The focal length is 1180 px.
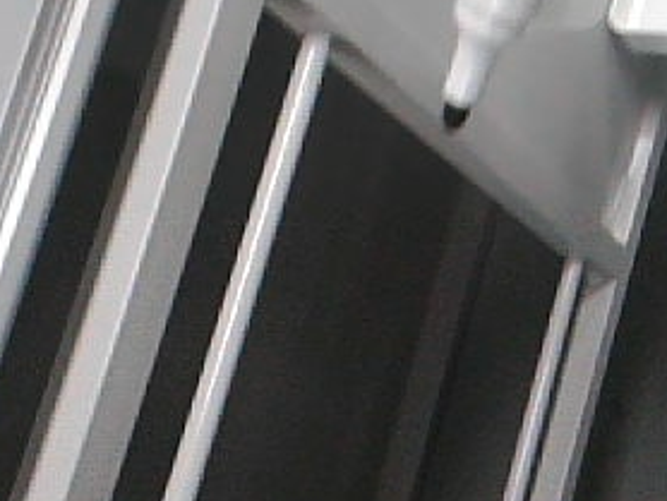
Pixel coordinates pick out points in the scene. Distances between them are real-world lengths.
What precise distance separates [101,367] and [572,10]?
1.108 ft

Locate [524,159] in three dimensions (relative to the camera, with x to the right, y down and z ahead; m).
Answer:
(0.086, -0.041, 0.531)

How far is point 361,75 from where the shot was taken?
1.399 feet

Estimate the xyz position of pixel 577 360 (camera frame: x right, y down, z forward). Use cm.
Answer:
(13.0, 5.9, 62.4)

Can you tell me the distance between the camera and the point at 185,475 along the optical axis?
0.372 meters

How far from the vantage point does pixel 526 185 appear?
0.536 m

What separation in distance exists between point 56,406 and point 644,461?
77.5 centimetres

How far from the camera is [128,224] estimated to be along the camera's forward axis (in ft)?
1.094

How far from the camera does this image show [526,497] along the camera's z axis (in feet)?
2.009

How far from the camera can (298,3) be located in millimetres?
382

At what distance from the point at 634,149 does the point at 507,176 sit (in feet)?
0.572

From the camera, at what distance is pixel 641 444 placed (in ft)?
3.313

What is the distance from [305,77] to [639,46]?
28.4cm

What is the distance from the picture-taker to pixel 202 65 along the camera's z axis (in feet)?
1.120

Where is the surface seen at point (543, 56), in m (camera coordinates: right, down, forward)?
(0.098, -0.091, 0.551)

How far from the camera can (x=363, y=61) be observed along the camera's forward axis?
0.417 metres

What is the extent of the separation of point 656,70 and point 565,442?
0.721 ft
